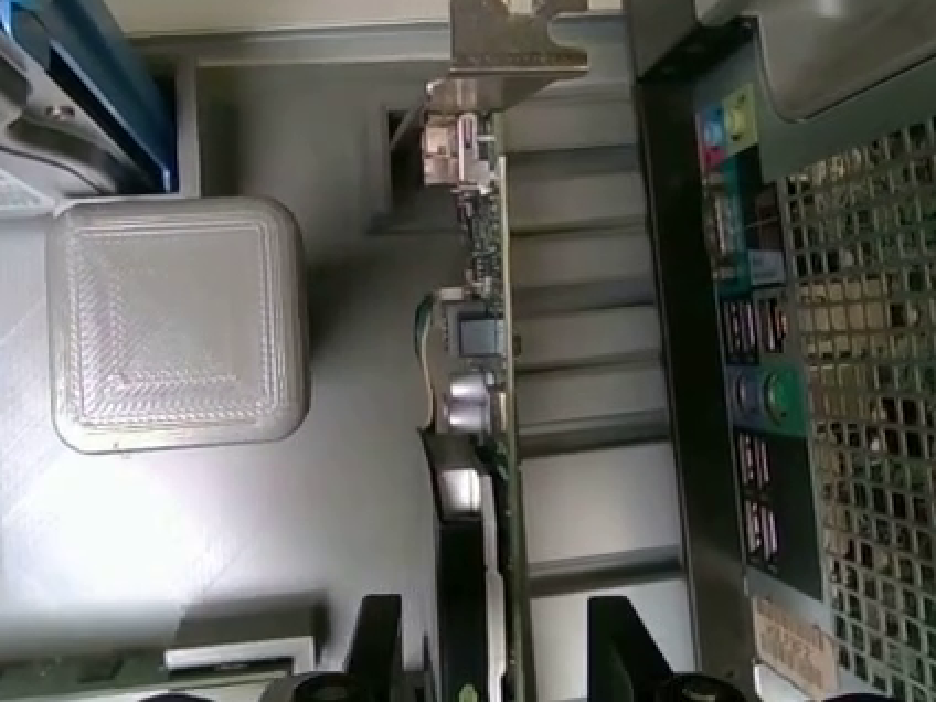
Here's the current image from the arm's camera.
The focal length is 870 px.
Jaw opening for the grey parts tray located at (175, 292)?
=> 28 mm
